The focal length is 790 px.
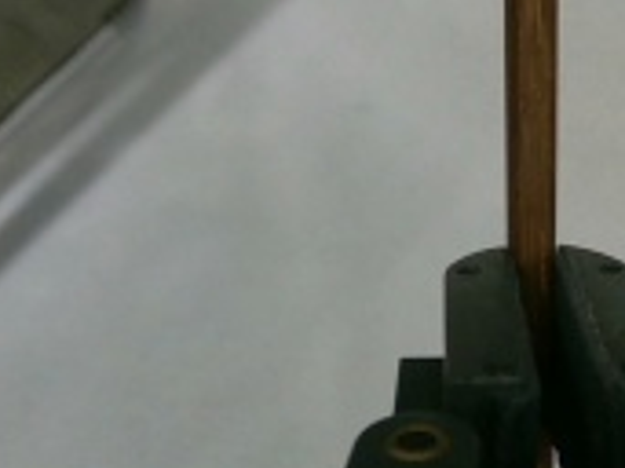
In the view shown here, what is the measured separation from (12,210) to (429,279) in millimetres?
92

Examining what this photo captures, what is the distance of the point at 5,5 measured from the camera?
0.535ft

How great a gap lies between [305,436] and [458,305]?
97 millimetres

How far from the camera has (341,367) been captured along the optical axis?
173 mm

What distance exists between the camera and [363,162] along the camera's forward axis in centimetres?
18.1

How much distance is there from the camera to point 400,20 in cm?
18.7

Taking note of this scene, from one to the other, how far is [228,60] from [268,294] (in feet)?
0.180

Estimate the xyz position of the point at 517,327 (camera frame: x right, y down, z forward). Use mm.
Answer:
(21, 9, 77)

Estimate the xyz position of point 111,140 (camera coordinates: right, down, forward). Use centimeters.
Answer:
(-4.3, -2.1, 18.8)

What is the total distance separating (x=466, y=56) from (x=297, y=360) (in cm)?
8.0

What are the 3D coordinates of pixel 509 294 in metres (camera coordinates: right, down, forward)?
(0.021, 0.006, 0.083)

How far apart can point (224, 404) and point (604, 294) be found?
0.356ft

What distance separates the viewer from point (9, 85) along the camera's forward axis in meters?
0.182

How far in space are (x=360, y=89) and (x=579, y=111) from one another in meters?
0.051

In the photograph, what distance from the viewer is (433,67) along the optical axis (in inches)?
7.24

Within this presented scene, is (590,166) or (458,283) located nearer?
(458,283)

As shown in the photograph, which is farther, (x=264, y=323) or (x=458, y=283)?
(x=264, y=323)

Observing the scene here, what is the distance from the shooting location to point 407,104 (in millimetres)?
183

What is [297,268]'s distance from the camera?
7.02 inches

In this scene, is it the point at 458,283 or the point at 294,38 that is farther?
the point at 294,38

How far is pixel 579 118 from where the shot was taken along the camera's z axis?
0.178m
